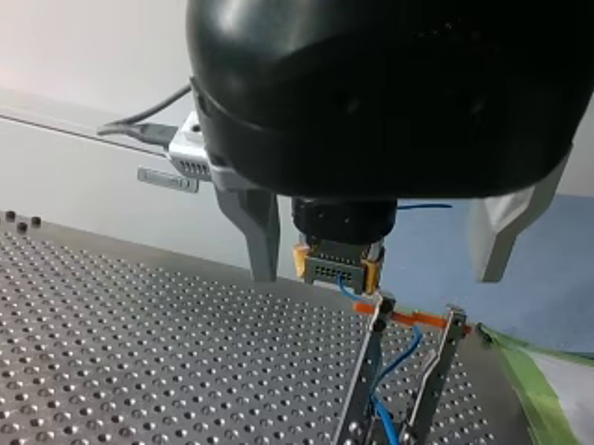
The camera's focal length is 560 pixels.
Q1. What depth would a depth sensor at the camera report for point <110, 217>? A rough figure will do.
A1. Roughly 1148 mm.

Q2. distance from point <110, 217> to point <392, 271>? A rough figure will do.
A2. They're about 618 mm apart.

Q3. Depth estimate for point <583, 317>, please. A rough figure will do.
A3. About 718 mm from the camera.

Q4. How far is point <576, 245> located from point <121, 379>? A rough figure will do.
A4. About 757 mm, straight-line.

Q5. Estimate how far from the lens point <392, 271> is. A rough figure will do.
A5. Point <392, 271> sits about 801 mm away.

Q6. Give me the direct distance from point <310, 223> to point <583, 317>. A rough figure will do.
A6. Close to 515 mm.

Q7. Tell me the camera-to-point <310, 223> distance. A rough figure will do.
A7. Its depth is about 379 mm.

